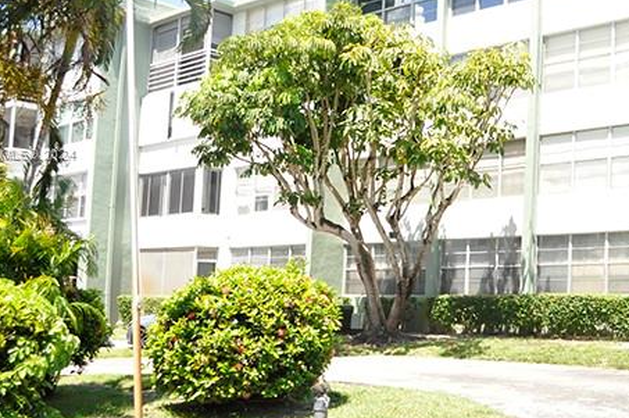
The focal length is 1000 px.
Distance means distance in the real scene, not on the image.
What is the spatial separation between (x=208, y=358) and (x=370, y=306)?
1391cm

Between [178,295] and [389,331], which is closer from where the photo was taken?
[178,295]

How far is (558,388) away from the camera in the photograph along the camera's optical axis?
15.2 metres

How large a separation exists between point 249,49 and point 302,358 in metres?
12.3

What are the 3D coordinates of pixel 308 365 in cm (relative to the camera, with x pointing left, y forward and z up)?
(6, 1253, -194)

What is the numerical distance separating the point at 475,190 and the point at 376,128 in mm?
6116

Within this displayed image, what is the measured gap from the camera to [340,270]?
103 feet

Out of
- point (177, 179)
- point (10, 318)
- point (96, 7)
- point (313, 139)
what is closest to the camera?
point (10, 318)

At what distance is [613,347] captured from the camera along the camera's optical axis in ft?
68.7

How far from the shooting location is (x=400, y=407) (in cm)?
1263

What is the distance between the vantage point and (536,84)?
25146 mm

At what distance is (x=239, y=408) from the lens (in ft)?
41.7

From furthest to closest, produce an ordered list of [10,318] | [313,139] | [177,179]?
[177,179] > [313,139] > [10,318]

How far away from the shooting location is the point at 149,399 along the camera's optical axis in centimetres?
1398

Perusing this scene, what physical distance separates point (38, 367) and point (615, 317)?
1707cm

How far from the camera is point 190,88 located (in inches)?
1403

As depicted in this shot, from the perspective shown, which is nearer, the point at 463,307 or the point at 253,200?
the point at 463,307

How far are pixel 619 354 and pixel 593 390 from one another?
15.6 ft

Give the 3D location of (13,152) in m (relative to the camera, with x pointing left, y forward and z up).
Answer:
(9.58, 32.46, 1.83)

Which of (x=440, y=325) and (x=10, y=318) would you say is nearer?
(x=10, y=318)

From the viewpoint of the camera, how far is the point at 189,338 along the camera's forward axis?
484 inches

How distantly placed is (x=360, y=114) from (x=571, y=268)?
6949 mm

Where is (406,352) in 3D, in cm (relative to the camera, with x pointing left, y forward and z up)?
(-208, 2270, -323)
